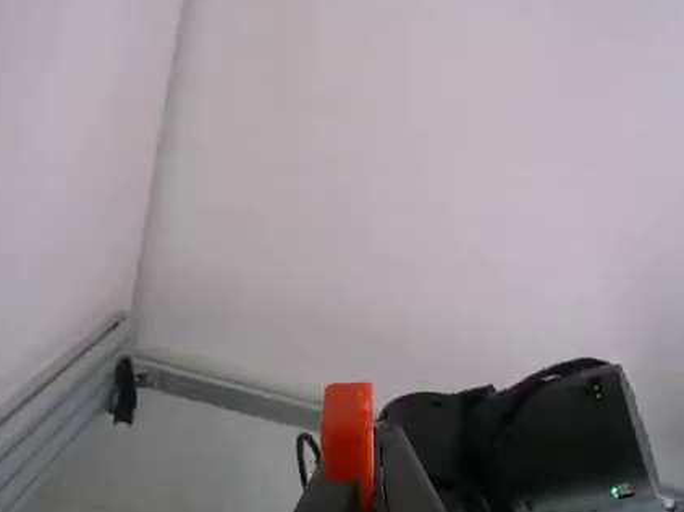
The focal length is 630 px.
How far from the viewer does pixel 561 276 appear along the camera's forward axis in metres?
0.973

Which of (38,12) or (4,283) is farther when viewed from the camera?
(4,283)

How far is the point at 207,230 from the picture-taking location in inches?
39.34

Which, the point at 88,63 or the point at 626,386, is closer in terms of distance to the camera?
the point at 626,386

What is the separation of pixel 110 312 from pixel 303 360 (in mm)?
307

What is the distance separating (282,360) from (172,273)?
0.742 ft

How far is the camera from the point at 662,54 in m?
0.879

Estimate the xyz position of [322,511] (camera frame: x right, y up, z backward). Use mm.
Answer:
(-2, -28, -69)

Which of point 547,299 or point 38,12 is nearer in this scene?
point 38,12

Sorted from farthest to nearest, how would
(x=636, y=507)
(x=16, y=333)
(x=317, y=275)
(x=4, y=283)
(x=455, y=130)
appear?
(x=317, y=275), (x=455, y=130), (x=16, y=333), (x=4, y=283), (x=636, y=507)

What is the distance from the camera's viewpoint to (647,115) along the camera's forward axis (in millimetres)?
903

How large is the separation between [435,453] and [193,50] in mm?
806

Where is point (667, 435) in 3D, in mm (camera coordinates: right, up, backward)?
(535, -296, -1025)

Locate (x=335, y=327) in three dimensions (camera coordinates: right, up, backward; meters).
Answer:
(-0.010, -0.113, -1.022)

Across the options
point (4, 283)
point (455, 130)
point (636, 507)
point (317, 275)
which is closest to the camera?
point (636, 507)

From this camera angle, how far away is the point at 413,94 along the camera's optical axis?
921 millimetres

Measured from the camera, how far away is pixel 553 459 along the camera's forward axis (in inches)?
10.13

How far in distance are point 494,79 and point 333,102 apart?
23.7 cm

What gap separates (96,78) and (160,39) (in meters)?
0.191

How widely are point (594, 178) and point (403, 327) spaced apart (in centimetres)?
37.2

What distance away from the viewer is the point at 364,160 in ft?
3.122

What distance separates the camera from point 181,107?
0.955m

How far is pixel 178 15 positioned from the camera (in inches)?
35.95
